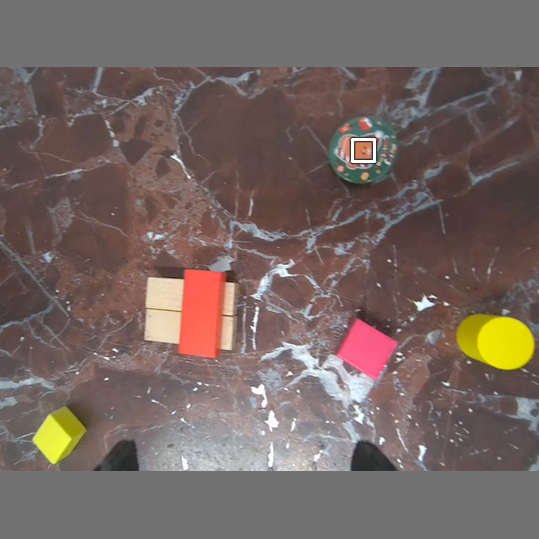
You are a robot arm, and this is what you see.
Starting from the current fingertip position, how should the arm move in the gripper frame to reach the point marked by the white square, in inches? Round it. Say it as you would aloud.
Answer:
right four inches, up two inches, forward eight inches
